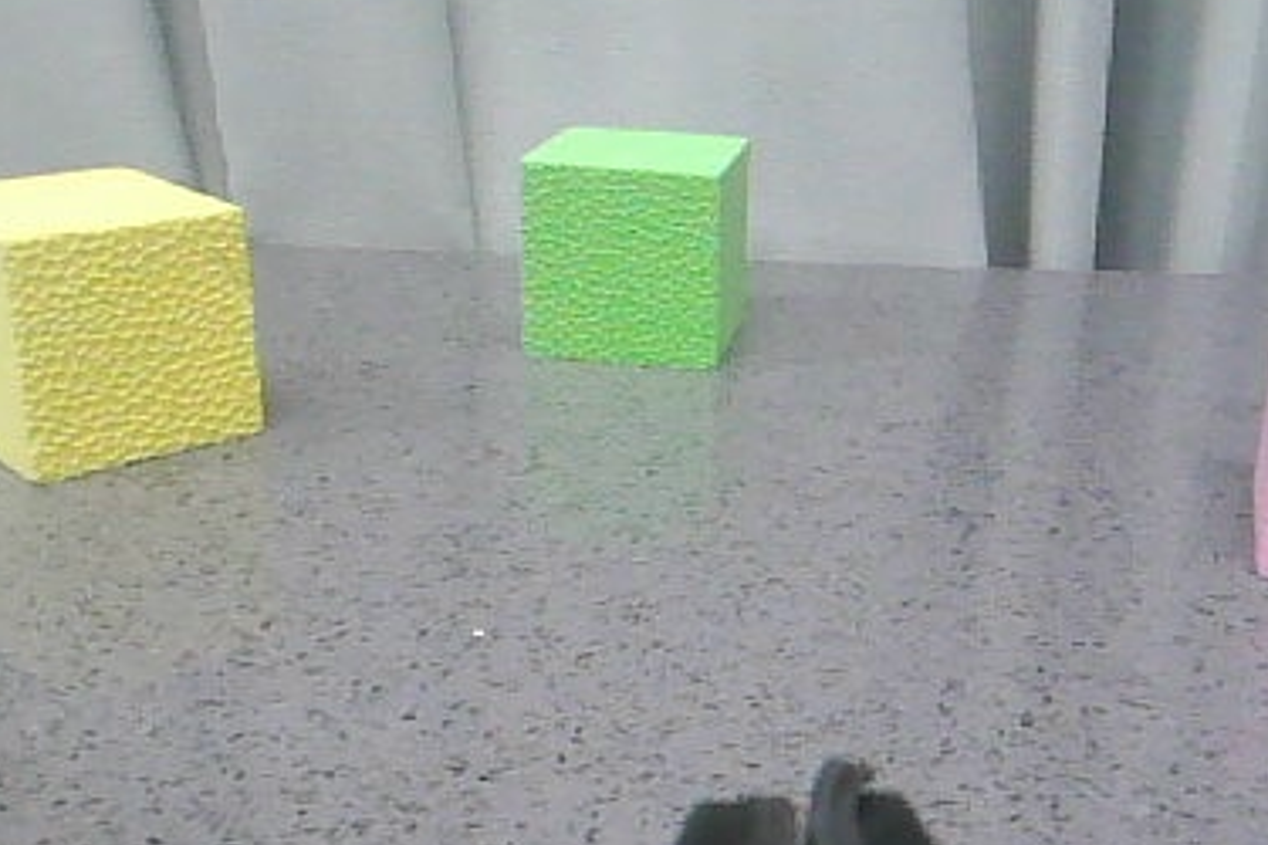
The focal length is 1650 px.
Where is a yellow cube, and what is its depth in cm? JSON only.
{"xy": [86, 299], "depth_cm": 39.4}
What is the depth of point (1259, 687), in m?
0.333
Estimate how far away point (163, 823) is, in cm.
27.3
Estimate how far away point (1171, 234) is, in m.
0.668
